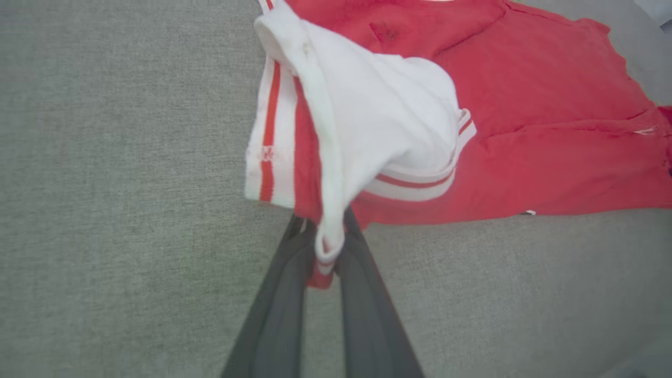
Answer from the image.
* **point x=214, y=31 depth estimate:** 6.9 in.
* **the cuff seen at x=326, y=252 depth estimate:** 2.9 in.
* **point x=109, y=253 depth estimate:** 4.9 in.
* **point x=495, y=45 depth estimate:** 9.2 in.
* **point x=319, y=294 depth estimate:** 5.7 in.
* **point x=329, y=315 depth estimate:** 5.7 in.
